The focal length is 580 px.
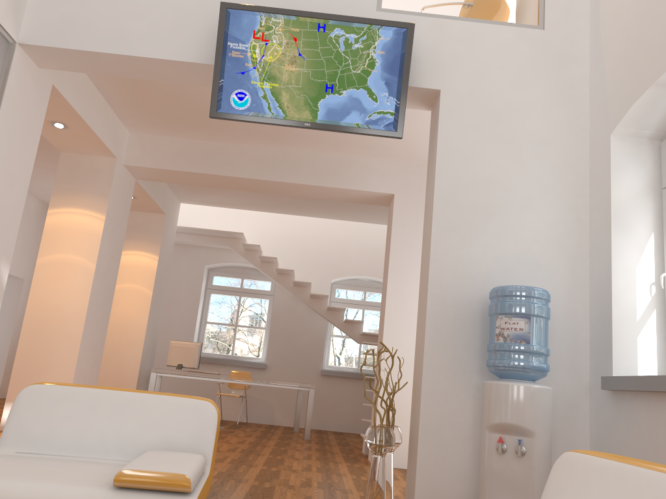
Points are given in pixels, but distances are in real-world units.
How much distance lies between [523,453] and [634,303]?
4.01 feet

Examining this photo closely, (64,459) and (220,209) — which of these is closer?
(64,459)

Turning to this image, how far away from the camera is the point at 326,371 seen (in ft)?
32.8

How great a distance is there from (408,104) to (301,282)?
16.8 ft

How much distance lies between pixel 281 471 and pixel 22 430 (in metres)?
2.91

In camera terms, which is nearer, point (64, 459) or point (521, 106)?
point (64, 459)

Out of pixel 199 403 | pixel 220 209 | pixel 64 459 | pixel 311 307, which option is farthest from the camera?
pixel 220 209

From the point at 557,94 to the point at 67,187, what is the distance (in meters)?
5.05

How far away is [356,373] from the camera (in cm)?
1000

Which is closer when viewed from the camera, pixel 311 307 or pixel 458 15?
pixel 458 15

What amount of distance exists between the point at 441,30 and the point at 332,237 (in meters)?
6.43

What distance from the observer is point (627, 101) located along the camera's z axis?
374 centimetres

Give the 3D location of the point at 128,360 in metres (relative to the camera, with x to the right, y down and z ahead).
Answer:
(-2.88, 1.56, 8.12)

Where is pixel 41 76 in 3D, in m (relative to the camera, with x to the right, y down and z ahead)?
(-2.35, -1.40, 4.65)

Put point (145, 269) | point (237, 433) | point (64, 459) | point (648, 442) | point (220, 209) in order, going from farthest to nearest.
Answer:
point (220, 209), point (145, 269), point (237, 433), point (648, 442), point (64, 459)

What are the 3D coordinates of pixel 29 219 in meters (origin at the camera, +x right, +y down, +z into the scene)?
(-5.17, -0.52, 9.84)

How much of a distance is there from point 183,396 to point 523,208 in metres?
2.67

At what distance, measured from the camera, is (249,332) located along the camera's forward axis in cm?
1225

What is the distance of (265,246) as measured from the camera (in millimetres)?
10530

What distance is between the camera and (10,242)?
4.44 meters

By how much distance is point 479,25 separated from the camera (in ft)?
14.5

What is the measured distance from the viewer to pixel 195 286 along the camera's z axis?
1032 cm

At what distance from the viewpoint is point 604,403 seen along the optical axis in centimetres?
363
